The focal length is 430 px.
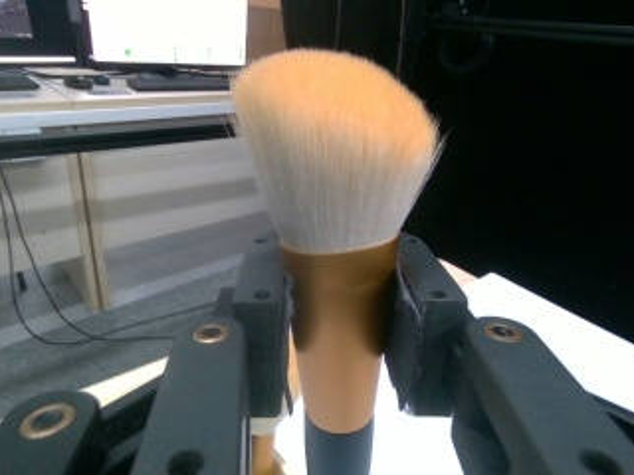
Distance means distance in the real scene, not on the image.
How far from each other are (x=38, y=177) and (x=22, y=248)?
223 mm

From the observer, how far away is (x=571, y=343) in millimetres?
529

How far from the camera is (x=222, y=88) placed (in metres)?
1.522

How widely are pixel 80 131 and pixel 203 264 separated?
3.406ft

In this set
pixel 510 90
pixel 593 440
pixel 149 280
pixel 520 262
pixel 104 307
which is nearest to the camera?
pixel 593 440

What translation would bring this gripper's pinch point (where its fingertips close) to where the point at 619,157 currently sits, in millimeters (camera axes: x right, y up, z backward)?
(737, 205, -979)

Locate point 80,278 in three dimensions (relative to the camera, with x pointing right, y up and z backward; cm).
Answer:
(-82.2, -14.1, -144.1)

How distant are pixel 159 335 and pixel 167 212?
1.412ft

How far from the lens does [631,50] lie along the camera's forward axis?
103.6 centimetres

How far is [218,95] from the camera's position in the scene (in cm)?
143.4

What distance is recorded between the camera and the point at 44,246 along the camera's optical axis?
49.20 inches

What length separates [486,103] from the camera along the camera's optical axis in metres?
1.312

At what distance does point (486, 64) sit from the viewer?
129.5 centimetres

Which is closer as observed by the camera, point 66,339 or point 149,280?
point 66,339

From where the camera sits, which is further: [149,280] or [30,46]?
[149,280]

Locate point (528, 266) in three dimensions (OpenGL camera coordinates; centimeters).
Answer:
(63.3, -8.7, -132.9)

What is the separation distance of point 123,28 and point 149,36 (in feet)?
0.297

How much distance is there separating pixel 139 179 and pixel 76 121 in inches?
17.88

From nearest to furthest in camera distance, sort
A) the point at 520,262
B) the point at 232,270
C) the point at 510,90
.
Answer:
the point at 510,90, the point at 520,262, the point at 232,270

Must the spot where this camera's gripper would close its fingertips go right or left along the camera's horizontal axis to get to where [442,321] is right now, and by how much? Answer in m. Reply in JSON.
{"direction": "right", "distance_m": 0.019}

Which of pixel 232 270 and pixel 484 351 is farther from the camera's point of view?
pixel 232 270

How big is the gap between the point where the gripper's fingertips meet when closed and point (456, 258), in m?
1.485

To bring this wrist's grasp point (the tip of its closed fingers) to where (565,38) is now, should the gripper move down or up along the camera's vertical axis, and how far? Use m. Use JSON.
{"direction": "up", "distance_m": 0.512}

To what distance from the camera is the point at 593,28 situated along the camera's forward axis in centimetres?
106.6

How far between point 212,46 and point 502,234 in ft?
4.124

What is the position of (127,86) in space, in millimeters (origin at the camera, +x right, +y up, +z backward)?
(-637, 510, -1406)

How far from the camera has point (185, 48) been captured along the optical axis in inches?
62.18
